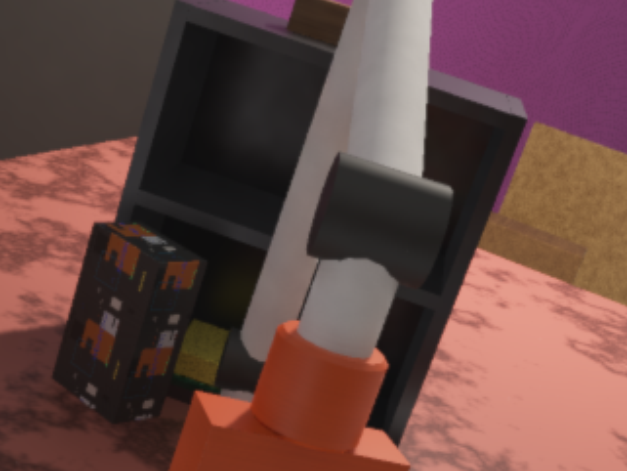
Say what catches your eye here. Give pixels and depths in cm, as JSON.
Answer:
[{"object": "box", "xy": [127, 321], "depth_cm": 106.8}, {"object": "block", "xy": [319, 18], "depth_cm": 116.1}]

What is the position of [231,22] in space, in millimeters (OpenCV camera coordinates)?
(-76, -193, 1097)

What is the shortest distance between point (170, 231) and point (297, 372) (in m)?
0.73

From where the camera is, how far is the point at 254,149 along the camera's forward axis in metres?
1.30

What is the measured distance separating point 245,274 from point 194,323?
9.4 cm

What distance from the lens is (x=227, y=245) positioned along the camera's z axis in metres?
1.32

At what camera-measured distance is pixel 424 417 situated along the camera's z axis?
136.4cm

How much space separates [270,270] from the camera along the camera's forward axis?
1.02 m

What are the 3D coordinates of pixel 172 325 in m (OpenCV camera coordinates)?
(-0.132, 0.083, 1.090)

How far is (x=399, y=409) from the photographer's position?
1.15m

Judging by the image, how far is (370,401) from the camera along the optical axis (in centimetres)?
63.0

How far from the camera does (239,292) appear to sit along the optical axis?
1.33 m

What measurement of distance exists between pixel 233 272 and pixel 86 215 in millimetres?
436

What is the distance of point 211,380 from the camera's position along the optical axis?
1.19 m

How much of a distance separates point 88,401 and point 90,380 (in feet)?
0.07
